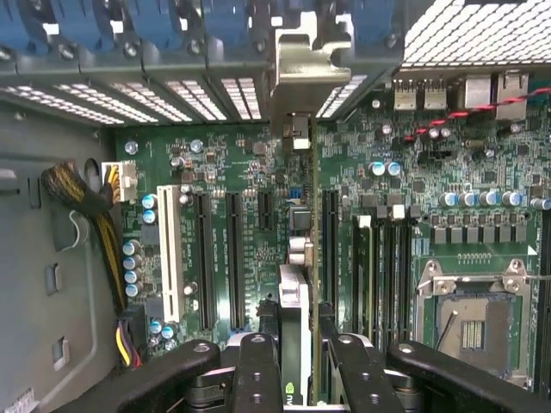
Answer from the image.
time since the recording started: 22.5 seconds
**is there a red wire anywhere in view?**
yes, there's a red wire near the top right.

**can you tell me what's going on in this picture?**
a black gripper is holding a card upright over a green circuit board inside an open computer case.

**In this photo, does the spot at pixel 79,114 lie less than 30 cm from the point the shot was taken from? True or false?**
true

**The spot at pixel 231,285 from the spot at pixel 161,156, distance? A rough figure will do.**
10 cm

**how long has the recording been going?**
it's been going for 22.5 seconds.

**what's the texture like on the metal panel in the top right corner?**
it's perforated with lots of small holes that let light through.

